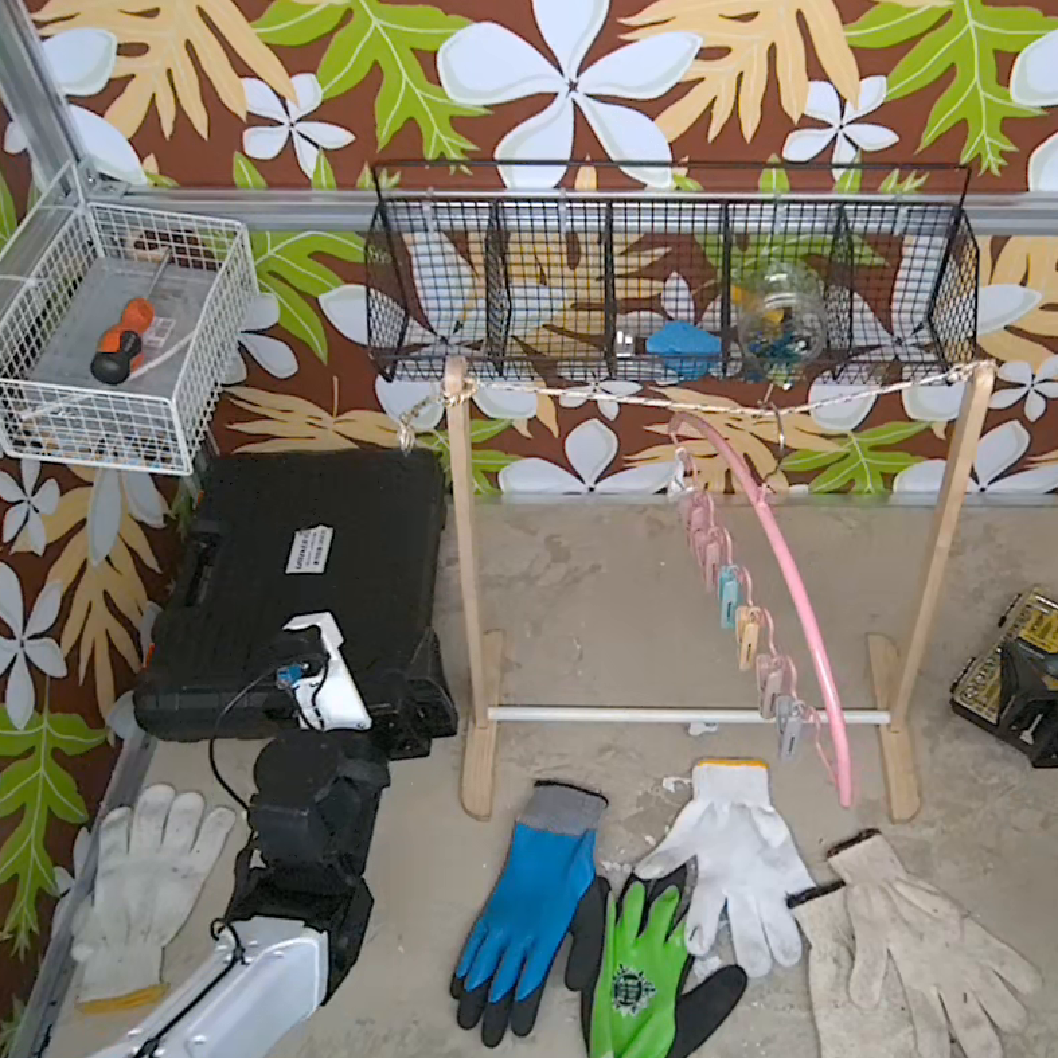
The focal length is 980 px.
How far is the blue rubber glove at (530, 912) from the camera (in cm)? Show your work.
Actual span ≈ 23.3 cm
Edges: (477, 1036), (582, 788)
Span in the image = sqrt((582 - 477)^2 + (1036 - 788)^2) = 269 px
Distance = focal length * actual span / span in the image = 980 * 23.3 / 269 = 84.9 cm
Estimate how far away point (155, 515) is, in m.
1.127
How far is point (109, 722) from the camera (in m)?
1.031
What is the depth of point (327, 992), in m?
0.632
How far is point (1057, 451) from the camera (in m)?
1.221
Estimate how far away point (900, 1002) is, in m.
0.841
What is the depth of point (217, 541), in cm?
110.3
